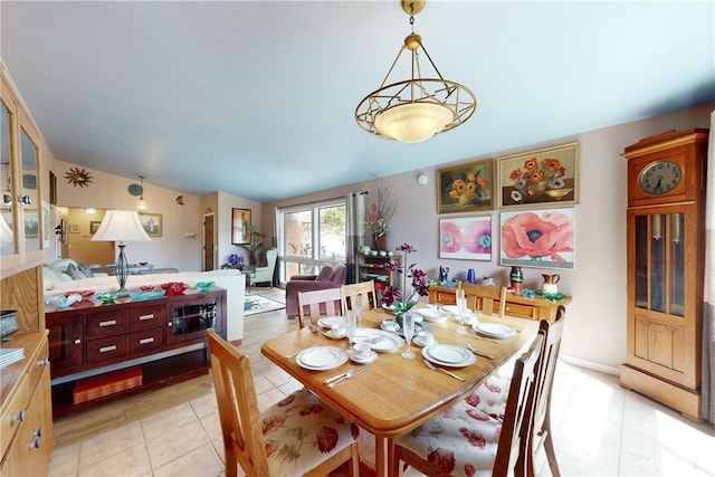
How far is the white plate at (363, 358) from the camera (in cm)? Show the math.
Endpoints: (348, 356), (377, 356)
True span ≈ 13.1 cm
Span in the image = 377 - 348 = 29 px
Focal length ≈ 270 px
Depth = focal length × true span / span in the image = 270 × 13.1 / 29 = 122.0 cm
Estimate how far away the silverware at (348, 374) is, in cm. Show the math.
Endpoints: (325, 384), (367, 366)
True span ≈ 18.5 cm
Span in the image = √((367 - 325)² + (384 - 366)²) = 46 px
Depth = focal length × true span / span in the image = 270 × 18.5 / 46 = 108.6 cm
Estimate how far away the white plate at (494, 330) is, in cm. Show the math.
Endpoints: (472, 327), (516, 333)
True span ≈ 26.0 cm
Span in the image = √((516 - 472)² + (333 - 327)²) = 44 px
Depth = focal length × true span / span in the image = 270 × 26.0 / 44 = 159.5 cm
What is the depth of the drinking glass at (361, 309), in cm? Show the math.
Endpoints: (361, 294), (359, 325)
True span ≈ 18.2 cm
Span in the image = √((361 - 359)² + (325 - 294)²) = 31 px
Depth = focal length × true span / span in the image = 270 × 18.2 / 31 = 158.5 cm
